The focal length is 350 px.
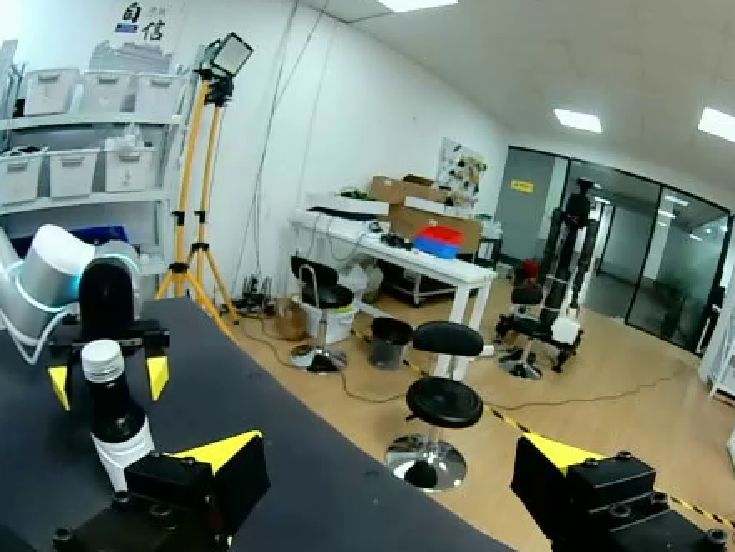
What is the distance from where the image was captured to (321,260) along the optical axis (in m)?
2.912

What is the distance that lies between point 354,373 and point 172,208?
145.8 centimetres

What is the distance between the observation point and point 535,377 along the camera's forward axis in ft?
7.525

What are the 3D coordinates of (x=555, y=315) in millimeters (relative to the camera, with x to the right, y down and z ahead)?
(1585, 301, 2666)

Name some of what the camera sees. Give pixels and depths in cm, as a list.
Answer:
- bottle (114,422): 23.8 cm

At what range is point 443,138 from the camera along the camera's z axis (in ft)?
12.961

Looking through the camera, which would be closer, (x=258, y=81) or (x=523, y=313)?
(x=258, y=81)

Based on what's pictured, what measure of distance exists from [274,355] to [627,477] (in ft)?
7.339

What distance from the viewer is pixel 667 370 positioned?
266.5cm

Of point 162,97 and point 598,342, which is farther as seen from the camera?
point 598,342

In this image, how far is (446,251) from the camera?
204.5 cm

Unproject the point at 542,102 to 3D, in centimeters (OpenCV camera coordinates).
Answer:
(199.0, -212.1, 344.8)

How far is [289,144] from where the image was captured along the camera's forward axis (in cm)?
261.7

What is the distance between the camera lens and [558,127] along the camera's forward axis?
4.118m

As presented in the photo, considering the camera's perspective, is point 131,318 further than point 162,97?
No

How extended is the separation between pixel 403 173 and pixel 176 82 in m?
2.588

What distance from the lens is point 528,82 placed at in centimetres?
302.1

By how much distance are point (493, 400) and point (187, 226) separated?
90.79 inches
